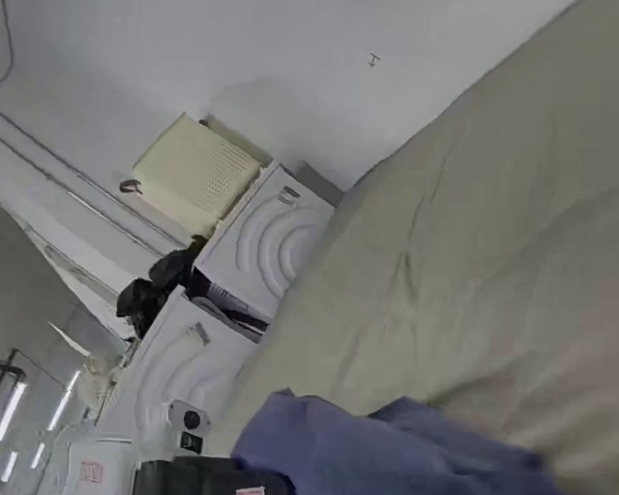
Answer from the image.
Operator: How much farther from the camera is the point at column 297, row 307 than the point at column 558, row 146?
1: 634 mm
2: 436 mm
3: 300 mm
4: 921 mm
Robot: 1
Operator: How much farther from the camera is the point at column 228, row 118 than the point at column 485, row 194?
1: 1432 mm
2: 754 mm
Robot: 1
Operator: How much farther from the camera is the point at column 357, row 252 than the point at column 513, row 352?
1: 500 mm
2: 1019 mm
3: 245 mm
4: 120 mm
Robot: 1
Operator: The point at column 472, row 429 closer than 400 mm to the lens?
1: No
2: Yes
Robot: 2
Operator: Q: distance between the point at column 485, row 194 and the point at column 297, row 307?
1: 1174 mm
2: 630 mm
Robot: 2
